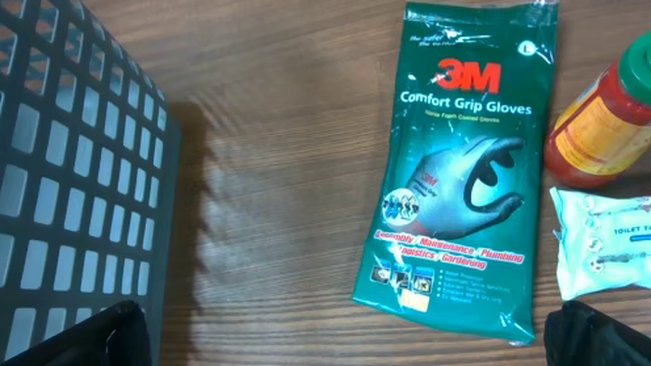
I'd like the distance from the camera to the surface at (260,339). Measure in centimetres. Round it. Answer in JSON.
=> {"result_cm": 37}
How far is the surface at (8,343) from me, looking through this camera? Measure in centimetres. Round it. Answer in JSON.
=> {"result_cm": 23}
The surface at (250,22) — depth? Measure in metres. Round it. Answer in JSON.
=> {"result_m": 0.47}
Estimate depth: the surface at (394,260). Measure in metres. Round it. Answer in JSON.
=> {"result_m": 0.34}
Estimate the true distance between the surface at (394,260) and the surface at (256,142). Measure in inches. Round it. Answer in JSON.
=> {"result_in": 7}
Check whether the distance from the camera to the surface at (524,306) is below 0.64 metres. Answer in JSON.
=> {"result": true}
